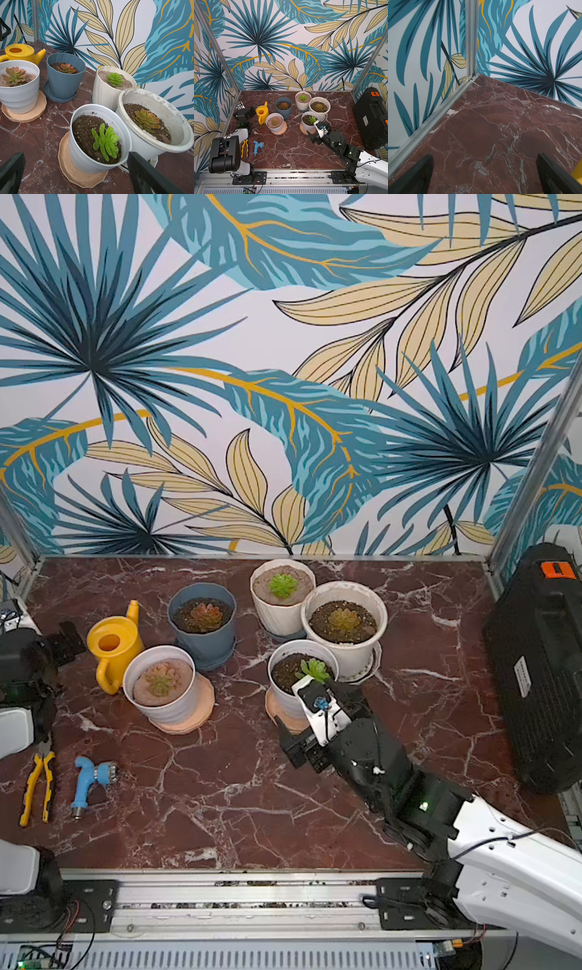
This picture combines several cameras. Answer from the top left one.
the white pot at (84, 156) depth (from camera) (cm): 18.3
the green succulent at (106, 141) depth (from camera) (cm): 22.1
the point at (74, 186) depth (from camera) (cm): 24.6
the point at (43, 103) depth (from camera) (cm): 35.0
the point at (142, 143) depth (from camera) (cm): 24.8
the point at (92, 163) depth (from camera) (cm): 18.6
